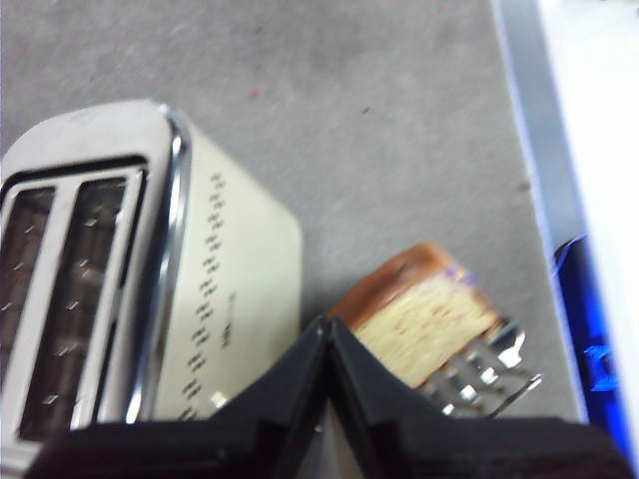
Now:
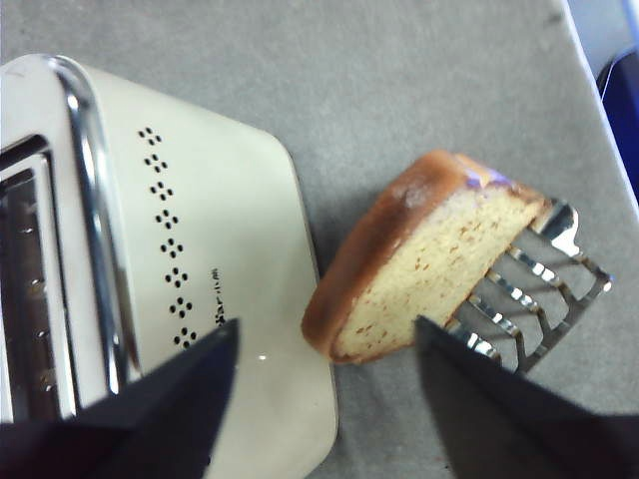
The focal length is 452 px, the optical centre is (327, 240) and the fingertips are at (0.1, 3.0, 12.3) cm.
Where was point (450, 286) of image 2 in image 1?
[413, 363]
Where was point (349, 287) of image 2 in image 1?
[350, 319]
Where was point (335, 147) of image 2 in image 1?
[338, 236]
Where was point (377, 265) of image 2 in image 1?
[373, 310]
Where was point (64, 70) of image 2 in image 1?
[175, 119]
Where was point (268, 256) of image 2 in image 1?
[270, 302]
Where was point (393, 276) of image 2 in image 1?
[380, 327]
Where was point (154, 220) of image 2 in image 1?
[204, 241]
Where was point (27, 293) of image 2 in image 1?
[72, 274]
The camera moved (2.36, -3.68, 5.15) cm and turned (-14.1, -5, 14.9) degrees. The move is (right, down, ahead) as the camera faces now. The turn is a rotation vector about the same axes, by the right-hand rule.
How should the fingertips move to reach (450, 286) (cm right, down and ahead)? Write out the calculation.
In image 1: (413, 363)
Lens distortion: small
Corrected for the turn = (413, 363) rotated by (14.1, 5, -14.9) degrees = (466, 221)
Shift in y = 221 − 286 = -65 px
Pixels from centre = 221 − 240 = -19 px
Depth = (focal length × move down − pixels from centre × move ahead) / shift = (452 × (-3.68) − (-19) × 5.15) / (-65) = (-1663.36 − (-97.85)) / (-65) = -1565.51 / (-65) = 24.1 cm
Right of the camera = (x − centre x) × depth / focal length = (450 − 327) × 24.1 / 452 = 6.6 cm
Down from the camera = (y − centre y) × depth / focal length = (286 − 240) × 24.1 / 452 = 2.5 cm
Offset = (right, down, depth) − fingertips = (6.6, 2.5, 24.1) − (0.1, 3.0, 12.3) = (6.5, -0.5, 11.8) cm
Would closing now pinch that exact spot? no
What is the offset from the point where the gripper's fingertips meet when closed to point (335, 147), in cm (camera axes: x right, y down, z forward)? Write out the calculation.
In image 1: (338, 236)
Lens distortion: small
Corrected for the turn = (338, 236) rotated by (14.1, 5, -14.9) degrees = (362, 115)
Shift in y = 115 − 147 = -32 px
Pixels from centre = 115 − 240 = -125 px
Depth = (focal length × move down − pixels from centre × move ahead) / shift = (452 × (-3.68) − (-125) × 5.15) / (-32) = (-1663.36 − (-643.75)) / (-32) = -1019.61 / (-32) = 31.9 cm
Right of the camera = (x − centre x) × depth / focal length = (335 − 327) × 31.9 / 452 = 0.6 cm
Down from the camera = (y − centre y) × depth / focal length = (147 − 240) × 31.9 / 452 = -6.6 cm
Offset = (right, down, depth) − fingertips = (0.6, -6.6, 31.9) − (0.1, 3.0, 12.3) = (0.5, -9.6, 19.6) cm
Would closing now pinch that exact spot? no
